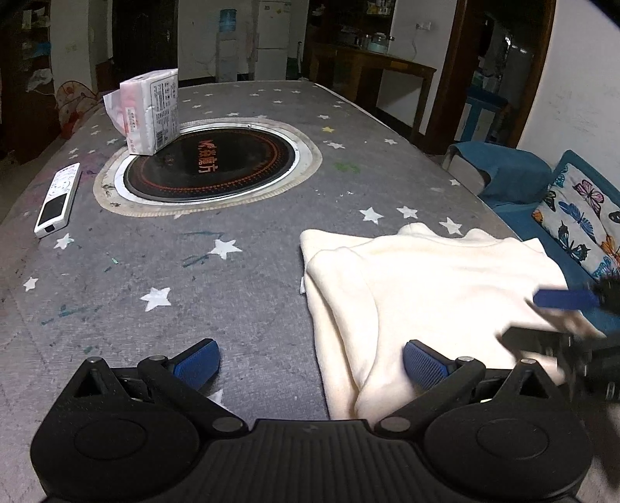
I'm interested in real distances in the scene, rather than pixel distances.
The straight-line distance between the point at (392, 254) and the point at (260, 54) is 4.448 meters.
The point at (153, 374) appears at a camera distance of 0.080 meters.
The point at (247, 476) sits 0.043 meters from the camera.
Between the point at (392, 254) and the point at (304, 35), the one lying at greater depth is the point at (304, 35).
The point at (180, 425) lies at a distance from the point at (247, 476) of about 0.022 meters.
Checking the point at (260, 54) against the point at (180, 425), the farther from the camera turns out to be the point at (260, 54).
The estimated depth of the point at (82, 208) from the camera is 0.250 meters.
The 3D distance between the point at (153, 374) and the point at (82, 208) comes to 0.294 meters.
